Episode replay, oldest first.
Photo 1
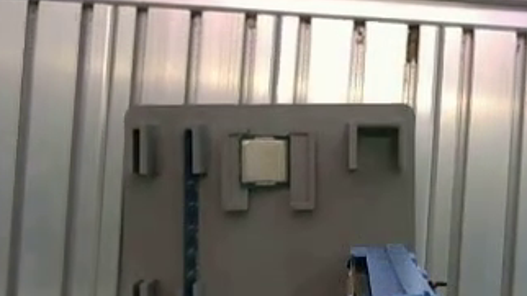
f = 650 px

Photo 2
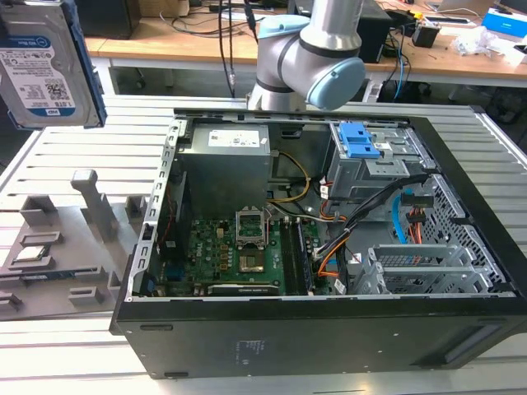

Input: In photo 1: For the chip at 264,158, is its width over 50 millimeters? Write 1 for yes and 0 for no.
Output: 0
